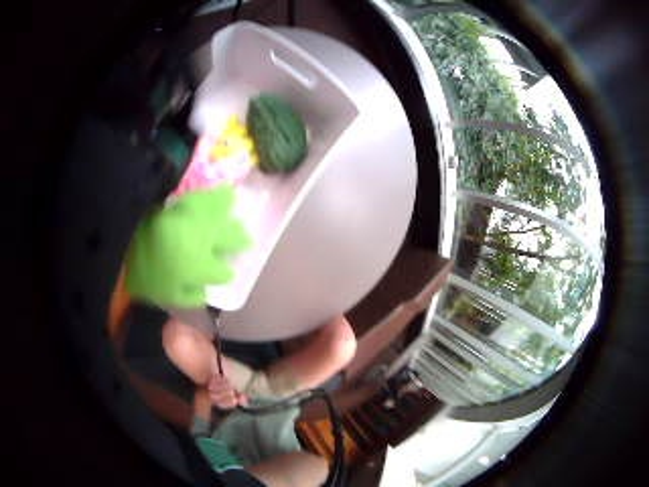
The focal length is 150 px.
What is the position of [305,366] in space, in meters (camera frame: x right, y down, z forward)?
(-0.079, 0.428, 0.393)

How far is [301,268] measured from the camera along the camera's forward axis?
38.5cm

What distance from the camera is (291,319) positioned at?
15.85 inches

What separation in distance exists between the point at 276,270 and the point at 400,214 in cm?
45.6

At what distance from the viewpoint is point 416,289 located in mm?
846

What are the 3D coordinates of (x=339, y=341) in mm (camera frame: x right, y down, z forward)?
(33, 342, 424)

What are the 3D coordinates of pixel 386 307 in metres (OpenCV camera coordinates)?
(0.334, 0.429, 0.816)

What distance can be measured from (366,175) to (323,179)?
0.137 metres

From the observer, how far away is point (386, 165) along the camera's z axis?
43.8 centimetres

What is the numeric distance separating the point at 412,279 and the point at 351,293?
0.649 m

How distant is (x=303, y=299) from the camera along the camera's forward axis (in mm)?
411

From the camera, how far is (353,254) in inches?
18.41

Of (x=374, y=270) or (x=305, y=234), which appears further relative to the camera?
(x=374, y=270)

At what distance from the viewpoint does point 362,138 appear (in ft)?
1.229

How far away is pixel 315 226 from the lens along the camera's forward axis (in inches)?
14.94

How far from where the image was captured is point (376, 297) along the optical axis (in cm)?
91.0

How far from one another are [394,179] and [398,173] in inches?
1.15

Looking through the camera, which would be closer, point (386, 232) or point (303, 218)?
point (303, 218)

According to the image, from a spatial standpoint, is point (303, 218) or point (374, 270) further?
point (374, 270)

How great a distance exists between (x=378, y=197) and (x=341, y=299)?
353 millimetres

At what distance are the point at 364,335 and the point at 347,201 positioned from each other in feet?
2.288
